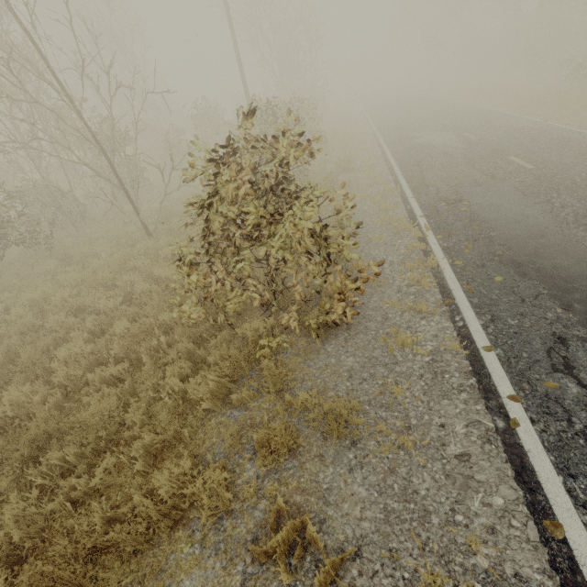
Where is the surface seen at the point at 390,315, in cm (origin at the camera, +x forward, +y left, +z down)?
(521, -172, 38)

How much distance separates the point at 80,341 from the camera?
540cm

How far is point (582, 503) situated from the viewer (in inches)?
102

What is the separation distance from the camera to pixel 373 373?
427cm

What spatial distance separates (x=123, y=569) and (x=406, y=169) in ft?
42.3

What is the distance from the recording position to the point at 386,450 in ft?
10.8

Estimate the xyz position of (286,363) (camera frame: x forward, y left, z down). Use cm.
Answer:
(471, 11, 113)

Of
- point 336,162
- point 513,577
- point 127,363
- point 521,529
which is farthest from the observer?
point 336,162

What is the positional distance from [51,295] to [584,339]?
10618mm

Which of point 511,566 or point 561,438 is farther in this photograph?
point 561,438

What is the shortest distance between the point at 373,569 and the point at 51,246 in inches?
515

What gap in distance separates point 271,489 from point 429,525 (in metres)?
1.59

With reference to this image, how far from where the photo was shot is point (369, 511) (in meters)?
2.96

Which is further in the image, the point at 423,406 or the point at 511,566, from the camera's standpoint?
the point at 423,406

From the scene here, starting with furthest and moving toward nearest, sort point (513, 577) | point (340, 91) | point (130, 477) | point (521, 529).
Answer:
point (340, 91)
point (130, 477)
point (521, 529)
point (513, 577)

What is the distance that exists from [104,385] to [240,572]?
3.50 m

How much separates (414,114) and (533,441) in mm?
24417

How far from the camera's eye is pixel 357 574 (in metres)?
2.60

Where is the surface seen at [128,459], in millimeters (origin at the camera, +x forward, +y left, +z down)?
(3924, 2201, 2226)

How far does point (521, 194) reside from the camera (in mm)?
7613

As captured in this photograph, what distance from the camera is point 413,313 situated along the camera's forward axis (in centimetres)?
508

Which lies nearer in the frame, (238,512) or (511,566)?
(511,566)
